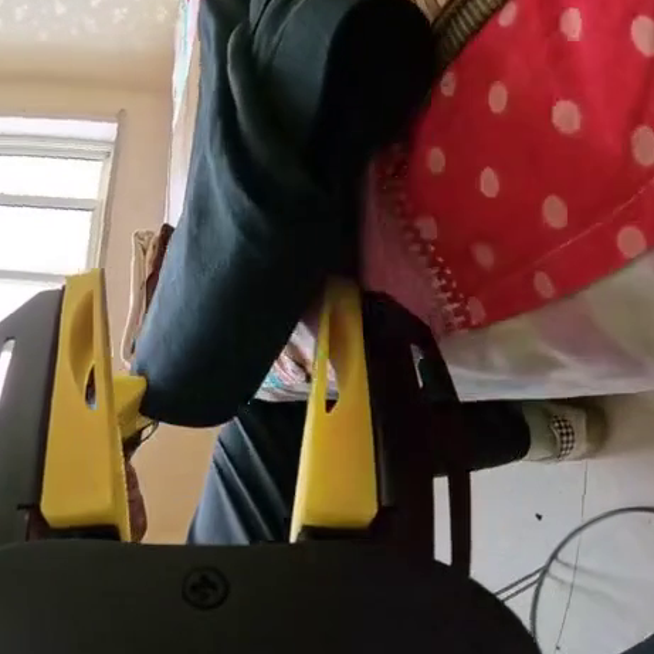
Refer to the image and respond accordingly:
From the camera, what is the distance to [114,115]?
1648 millimetres

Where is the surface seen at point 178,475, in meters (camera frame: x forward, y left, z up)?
(1.584, 0.610, -0.665)

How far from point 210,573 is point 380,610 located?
0.025 m

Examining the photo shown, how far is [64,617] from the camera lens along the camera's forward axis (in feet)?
0.118

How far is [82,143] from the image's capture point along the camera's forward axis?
5.559 ft

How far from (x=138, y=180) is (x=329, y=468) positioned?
6.429 ft

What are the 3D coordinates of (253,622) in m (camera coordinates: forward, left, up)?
(0.044, 0.007, -0.039)

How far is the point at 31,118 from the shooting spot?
1441mm

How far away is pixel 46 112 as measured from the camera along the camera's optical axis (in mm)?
1481

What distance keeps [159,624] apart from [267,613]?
0.046ft

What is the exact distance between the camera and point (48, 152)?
163.4cm

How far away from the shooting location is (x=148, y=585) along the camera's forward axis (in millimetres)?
43

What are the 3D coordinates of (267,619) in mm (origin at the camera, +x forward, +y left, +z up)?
(45, 5, -39)

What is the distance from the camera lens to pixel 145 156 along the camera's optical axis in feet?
5.549

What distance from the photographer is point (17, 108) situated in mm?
1408
